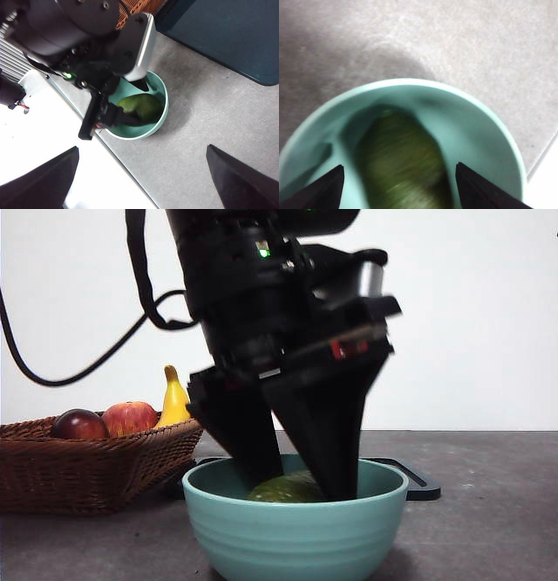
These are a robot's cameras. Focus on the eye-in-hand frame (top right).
Fingertips to the avocado located at [405, 177]: how far (cm)? I estimate 1.3 centimeters.
